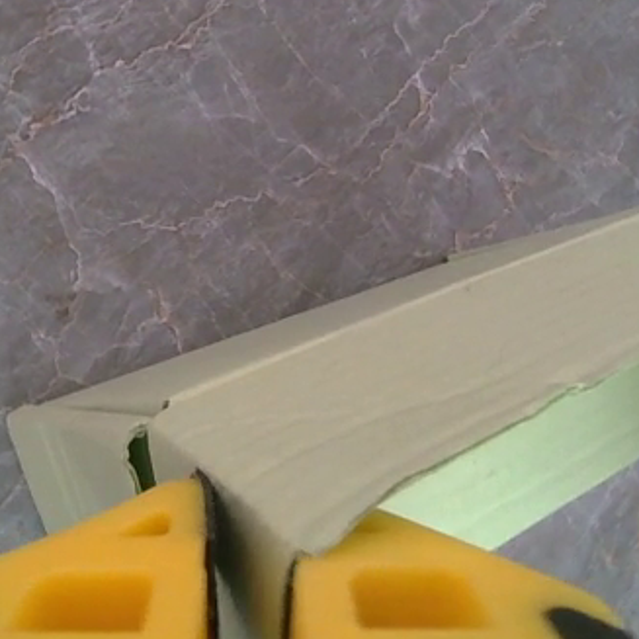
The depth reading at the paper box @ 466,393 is 3.8 inches.
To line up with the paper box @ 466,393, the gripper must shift right.
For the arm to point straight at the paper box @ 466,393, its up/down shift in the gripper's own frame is 0.5 inches up.
